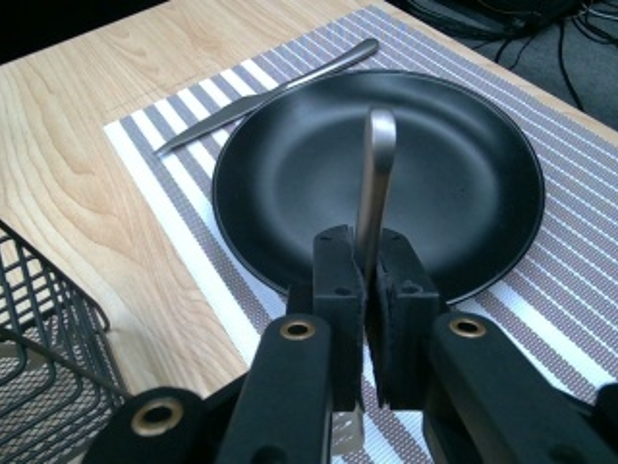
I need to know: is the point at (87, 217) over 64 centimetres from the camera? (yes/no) no
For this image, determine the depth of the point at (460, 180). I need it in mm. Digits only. 286
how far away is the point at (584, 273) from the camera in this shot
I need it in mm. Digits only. 248
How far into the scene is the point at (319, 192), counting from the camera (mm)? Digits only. 295
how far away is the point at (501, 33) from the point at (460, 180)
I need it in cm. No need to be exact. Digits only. 148
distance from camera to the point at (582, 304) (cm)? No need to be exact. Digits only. 24
